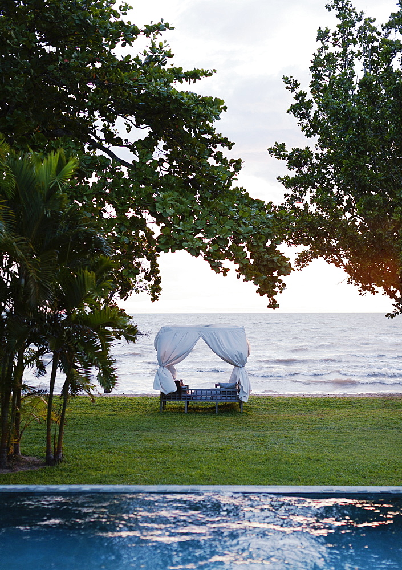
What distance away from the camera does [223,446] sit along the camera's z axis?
30.3ft

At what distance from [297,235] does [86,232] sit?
317 inches

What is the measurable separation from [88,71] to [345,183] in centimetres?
701

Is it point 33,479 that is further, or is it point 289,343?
point 289,343

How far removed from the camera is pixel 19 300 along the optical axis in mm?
7074

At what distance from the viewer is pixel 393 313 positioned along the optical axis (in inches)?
585

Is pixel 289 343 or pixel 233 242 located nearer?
pixel 233 242

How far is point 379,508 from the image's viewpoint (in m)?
5.66

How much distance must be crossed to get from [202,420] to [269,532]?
24.8 ft

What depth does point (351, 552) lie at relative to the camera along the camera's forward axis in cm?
475

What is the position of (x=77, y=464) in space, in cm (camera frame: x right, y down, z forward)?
(-185, 268, 782)

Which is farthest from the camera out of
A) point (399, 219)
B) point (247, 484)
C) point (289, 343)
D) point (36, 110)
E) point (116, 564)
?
point (289, 343)

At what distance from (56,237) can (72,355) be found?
159 centimetres

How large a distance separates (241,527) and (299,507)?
81 centimetres

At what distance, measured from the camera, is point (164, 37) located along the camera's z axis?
8.73 metres

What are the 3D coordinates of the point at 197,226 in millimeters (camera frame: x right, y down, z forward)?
(-44, -752, 6676)

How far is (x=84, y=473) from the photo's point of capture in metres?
7.25

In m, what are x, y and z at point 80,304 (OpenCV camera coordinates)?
(-1.65, 0.26, 7.17)

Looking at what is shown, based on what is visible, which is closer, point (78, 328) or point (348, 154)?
point (78, 328)

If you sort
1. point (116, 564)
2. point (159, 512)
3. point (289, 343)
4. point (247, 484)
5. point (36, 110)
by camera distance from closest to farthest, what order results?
point (116, 564) < point (159, 512) < point (247, 484) < point (36, 110) < point (289, 343)

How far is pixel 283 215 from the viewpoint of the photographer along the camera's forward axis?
23.2ft

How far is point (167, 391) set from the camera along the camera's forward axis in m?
13.3

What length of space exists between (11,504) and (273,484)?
3144mm
